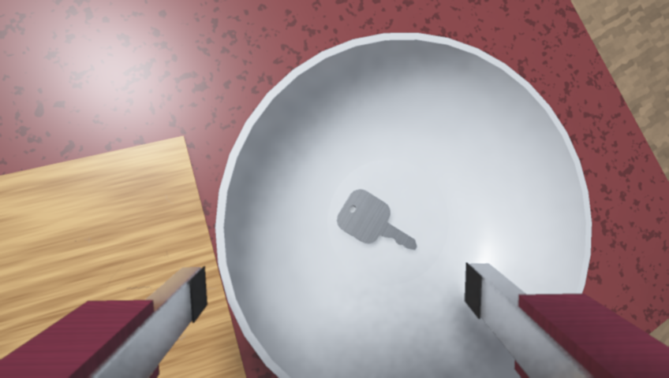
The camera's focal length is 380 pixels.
direct distance the key at [370, 220]–point [137, 153]: 122 mm.
direct distance the bowl at [439, 187]–point [16, 138]: 213 mm.
direct distance point [420, 239]–point [304, 332]: 79 mm.
direct distance point [452, 317]–point [43, 335]: 174 mm.
